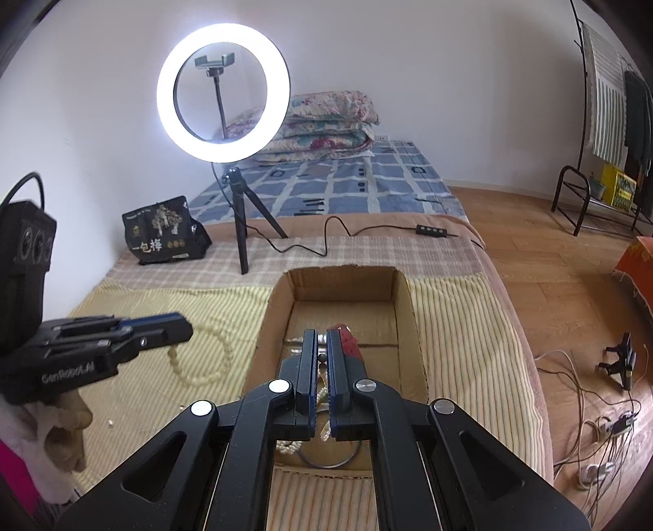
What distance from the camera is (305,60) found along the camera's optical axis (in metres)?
1.12

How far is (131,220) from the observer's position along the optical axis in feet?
1.63

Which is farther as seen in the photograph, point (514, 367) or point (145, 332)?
point (514, 367)

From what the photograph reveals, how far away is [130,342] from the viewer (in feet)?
0.36

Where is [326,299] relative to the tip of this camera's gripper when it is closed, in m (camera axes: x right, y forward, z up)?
(0.006, 0.246, -0.004)

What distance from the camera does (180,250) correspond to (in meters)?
0.52

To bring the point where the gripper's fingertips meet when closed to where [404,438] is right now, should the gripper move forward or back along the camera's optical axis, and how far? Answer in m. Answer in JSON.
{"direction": "back", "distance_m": 0.076}

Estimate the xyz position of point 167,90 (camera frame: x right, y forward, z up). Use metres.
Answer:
(-0.269, 0.292, 0.317)

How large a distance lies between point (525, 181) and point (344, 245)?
5.728 feet

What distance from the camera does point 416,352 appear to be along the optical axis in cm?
23.9

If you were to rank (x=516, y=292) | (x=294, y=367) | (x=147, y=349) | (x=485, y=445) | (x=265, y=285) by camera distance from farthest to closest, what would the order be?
(x=516, y=292) > (x=265, y=285) > (x=147, y=349) > (x=294, y=367) > (x=485, y=445)

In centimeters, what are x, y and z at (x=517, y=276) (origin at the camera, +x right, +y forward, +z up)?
(79.5, 79.4, -2.0)

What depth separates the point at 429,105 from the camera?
118.3 centimetres

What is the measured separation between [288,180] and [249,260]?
0.50 metres

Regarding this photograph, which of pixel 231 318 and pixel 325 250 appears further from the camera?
pixel 325 250

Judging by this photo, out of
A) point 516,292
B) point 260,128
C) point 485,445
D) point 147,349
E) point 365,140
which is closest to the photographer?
point 485,445

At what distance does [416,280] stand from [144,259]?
63.7 centimetres

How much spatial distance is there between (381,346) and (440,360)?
0.260ft

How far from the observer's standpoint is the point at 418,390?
21.5cm

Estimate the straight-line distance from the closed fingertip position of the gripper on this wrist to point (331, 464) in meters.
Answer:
0.17

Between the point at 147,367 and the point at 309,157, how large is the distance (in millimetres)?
1054

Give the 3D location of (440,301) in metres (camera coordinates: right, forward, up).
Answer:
(0.180, 0.350, -0.044)

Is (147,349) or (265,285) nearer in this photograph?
(147,349)

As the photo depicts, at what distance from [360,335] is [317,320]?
0.07 meters

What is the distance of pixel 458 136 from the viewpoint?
1.26 metres

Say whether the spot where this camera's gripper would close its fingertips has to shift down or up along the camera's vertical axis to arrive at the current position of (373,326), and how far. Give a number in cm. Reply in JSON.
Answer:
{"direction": "down", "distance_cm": 3.8}

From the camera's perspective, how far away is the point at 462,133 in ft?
4.07
